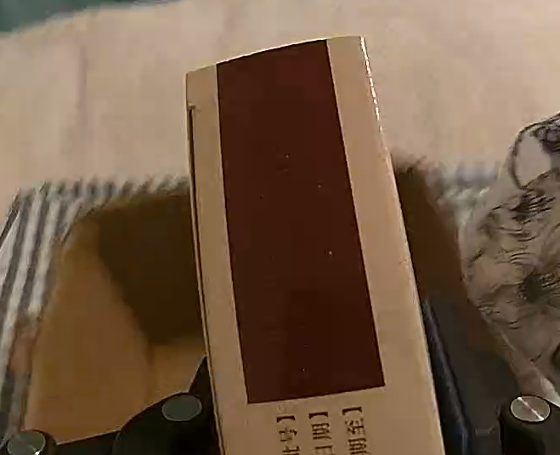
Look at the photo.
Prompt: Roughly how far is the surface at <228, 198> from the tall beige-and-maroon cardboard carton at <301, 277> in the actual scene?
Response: 1.7 cm

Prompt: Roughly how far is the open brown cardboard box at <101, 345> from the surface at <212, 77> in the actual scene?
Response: 23.3 cm

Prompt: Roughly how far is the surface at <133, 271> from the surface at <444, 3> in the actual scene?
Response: 49.0 cm

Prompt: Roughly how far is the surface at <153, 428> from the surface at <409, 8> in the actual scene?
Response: 60.0 cm

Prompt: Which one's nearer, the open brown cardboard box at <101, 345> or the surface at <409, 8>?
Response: the open brown cardboard box at <101, 345>

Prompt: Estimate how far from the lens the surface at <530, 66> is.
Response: 49.9 cm

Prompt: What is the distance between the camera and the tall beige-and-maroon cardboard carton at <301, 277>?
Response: 7.3 cm

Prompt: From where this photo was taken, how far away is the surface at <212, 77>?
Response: 8.7 cm

